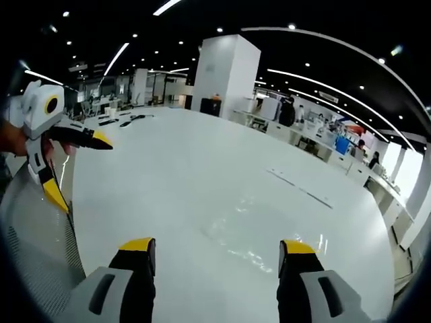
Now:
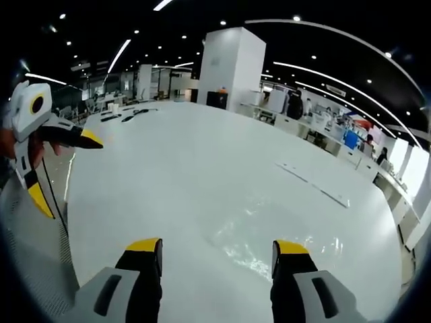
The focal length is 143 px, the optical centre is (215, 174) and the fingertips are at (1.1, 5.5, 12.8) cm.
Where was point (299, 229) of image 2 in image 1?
[287, 227]
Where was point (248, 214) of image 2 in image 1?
[239, 213]
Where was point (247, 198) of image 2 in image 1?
[238, 199]
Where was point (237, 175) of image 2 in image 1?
[229, 179]
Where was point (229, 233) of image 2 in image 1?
[223, 228]
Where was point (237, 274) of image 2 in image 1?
[231, 264]
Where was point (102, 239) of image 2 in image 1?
[107, 236]
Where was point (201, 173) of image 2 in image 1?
[196, 177]
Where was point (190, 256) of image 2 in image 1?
[188, 249]
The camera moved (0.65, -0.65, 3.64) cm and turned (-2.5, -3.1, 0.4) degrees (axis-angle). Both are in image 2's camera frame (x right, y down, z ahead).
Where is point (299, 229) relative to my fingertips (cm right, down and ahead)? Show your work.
Same point in image 1: (287, 227)
Lens distortion: too large to triangulate
Depth by eye ≈ 24.3 cm
Right of the camera ≈ 17.2 cm
Down from the camera ≈ 11.5 cm
From the fingertips = (right, down, depth) - fingertips = (17.2, 11.5, 24.3) - (1.1, 5.5, 12.8) = (16.1, 6.0, 11.5) cm
Between the fingers? no
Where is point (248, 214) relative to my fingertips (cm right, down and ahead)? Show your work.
Same point in image 1: (239, 213)
Lens distortion: small
With the camera's turn undone = (239, 213) rotated by (2.5, 3.1, -0.4) degrees = (247, 207)
Disparity in y = 207 - 214 = -7 px, too small to triangulate
Depth by eye ≈ 26.7 cm
Right of the camera ≈ 6.3 cm
Down from the camera ≈ 8.0 cm
From the fingertips = (right, down, depth) - fingertips = (6.3, 8.0, 26.7) - (1.1, 5.5, 12.8) = (5.2, 2.5, 13.9) cm
Between the fingers? no
